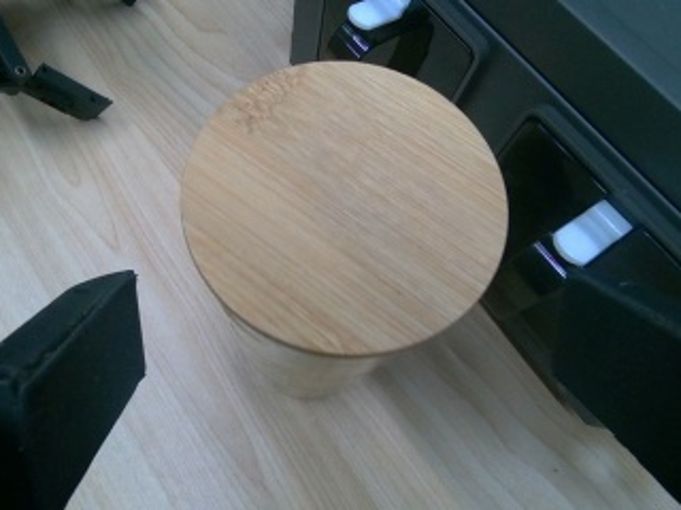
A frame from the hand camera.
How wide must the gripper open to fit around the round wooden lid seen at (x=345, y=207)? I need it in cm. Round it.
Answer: 7 cm
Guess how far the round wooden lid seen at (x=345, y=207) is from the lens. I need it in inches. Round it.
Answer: 4 in
